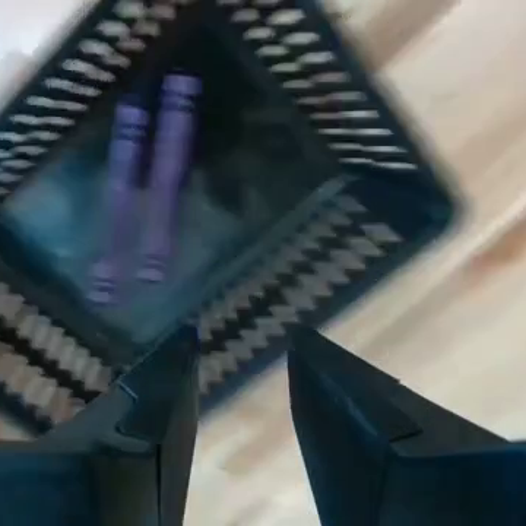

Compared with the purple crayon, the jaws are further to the right in the image.
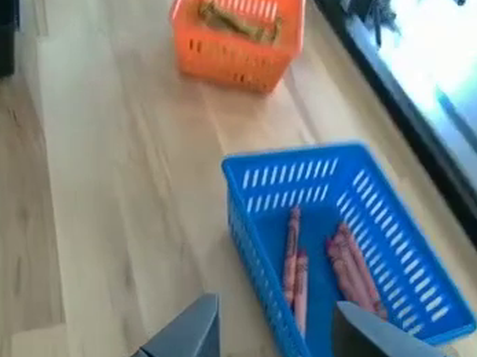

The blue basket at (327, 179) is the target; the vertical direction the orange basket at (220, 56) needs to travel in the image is down.
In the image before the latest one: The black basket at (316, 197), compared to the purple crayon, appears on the right side in the image.
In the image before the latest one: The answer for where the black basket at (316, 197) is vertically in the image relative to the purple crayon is down.
